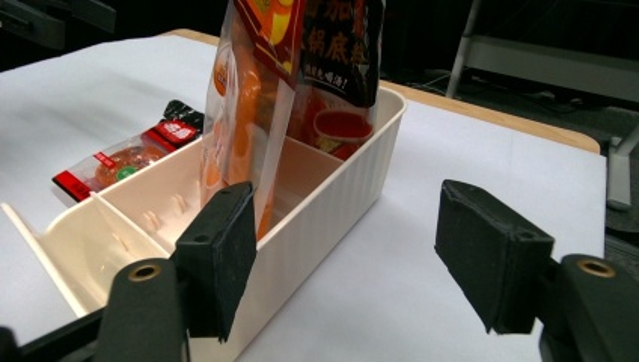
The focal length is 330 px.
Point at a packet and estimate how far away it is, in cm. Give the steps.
Pixel: (122, 159)
Endpoints: (68, 193), (196, 111)
Size in the image = √((196 - 68)² + (193 - 111)²) = 152 px
Actual size ≈ 14.8 cm
Distance = focal length × actual size / size in the image = 330 × 14.8 / 152 = 32.1 cm
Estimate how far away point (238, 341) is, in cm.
18.0
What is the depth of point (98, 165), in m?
0.297
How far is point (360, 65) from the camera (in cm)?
20.1
